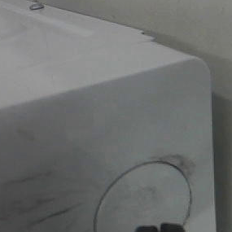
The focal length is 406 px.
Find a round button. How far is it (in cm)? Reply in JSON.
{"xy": [133, 202], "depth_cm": 12.8}
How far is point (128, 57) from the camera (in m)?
0.128
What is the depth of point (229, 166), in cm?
16.6
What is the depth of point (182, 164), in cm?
13.3
